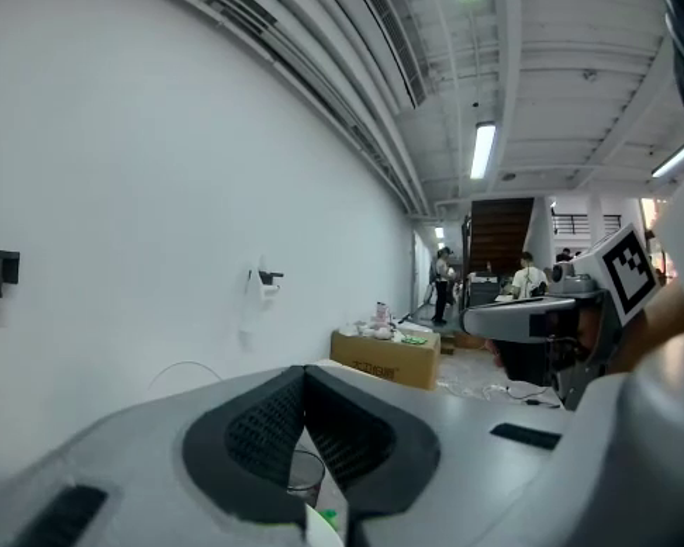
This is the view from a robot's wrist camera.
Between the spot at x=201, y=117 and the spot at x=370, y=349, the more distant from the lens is the spot at x=370, y=349.
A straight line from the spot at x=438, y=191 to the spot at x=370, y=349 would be 3.60 m long.
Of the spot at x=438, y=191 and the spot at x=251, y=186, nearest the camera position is the spot at x=251, y=186.
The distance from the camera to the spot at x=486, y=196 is 3.63 m.
